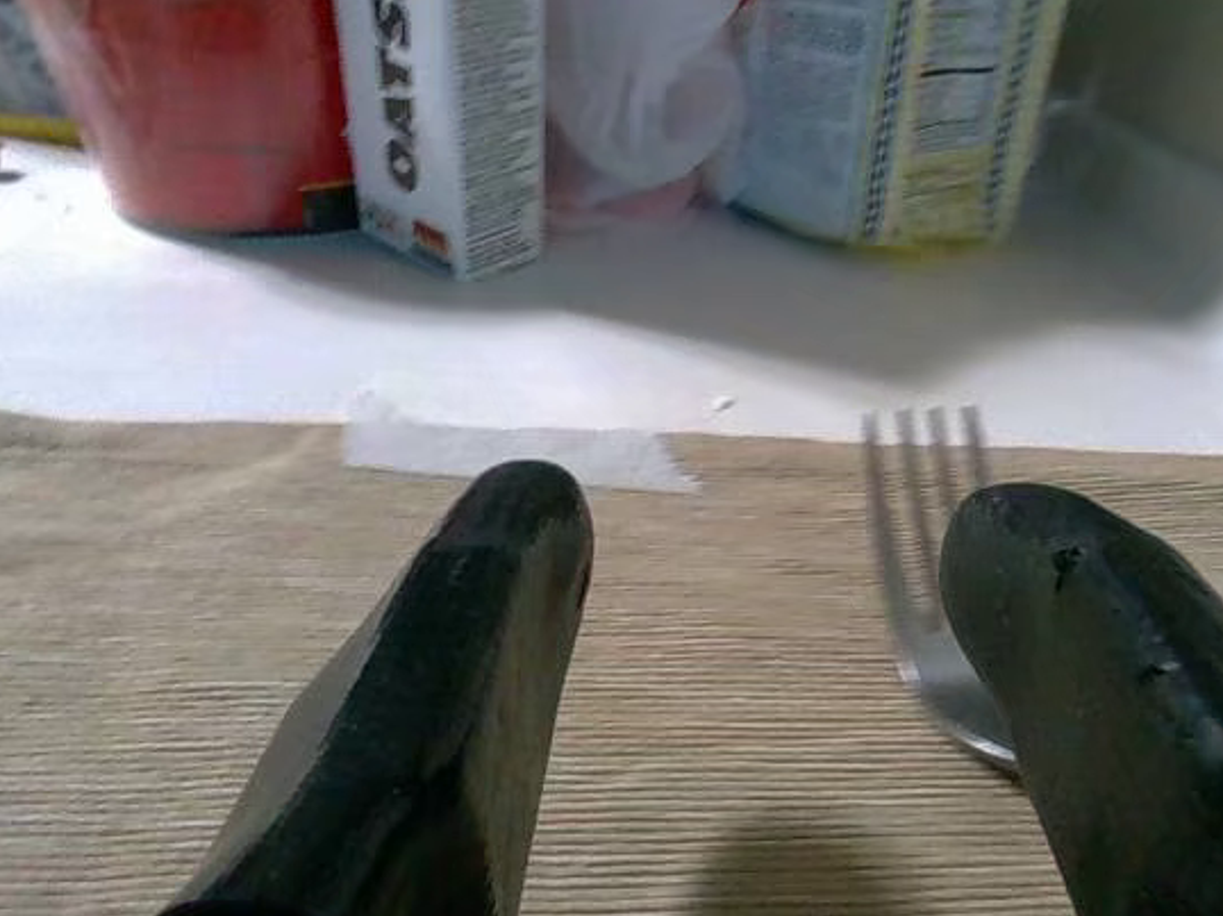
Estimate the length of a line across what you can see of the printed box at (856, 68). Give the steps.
Real size ≈ 10.1 cm
Endpoints: (740, 53), (1044, 93)
Size in the image = √((1044 − 740)² + (93 − 53)²) = 307 px
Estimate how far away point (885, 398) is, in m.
0.213
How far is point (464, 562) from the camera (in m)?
0.076
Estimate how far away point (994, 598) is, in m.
0.093
